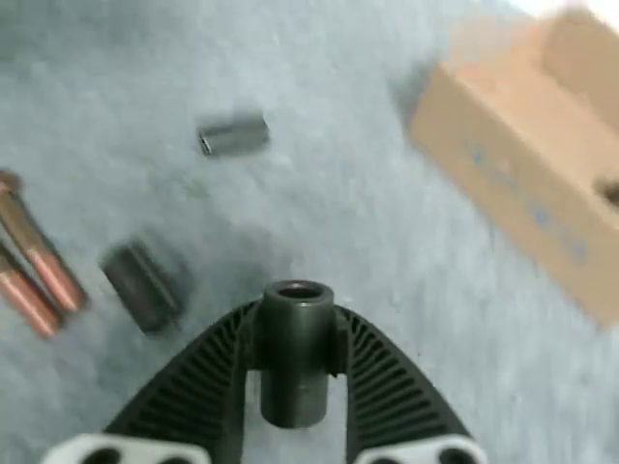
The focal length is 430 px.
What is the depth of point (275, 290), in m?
0.112
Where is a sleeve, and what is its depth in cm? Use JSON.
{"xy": [295, 373], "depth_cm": 11.0}
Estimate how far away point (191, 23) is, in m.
0.274
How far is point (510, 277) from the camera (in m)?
0.229
